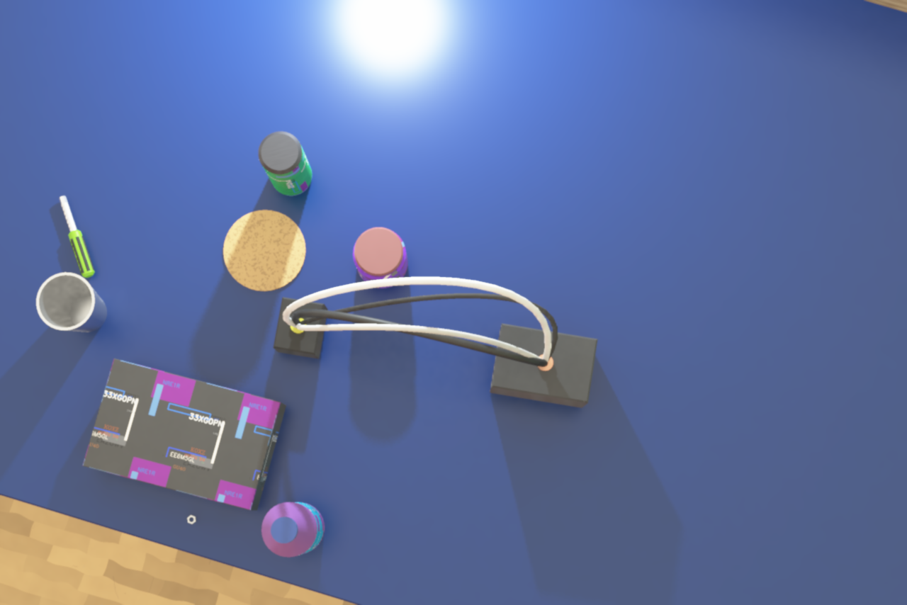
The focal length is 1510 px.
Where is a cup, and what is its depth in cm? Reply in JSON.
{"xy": [70, 304], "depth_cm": 190.7}
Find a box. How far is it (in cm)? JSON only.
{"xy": [185, 435], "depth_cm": 183.0}
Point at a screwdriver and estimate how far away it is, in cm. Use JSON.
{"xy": [77, 242], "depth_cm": 191.2}
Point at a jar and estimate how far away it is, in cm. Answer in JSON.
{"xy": [380, 255], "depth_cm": 182.9}
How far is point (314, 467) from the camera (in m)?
1.889
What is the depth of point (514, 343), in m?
1.816
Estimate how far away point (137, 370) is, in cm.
184.1
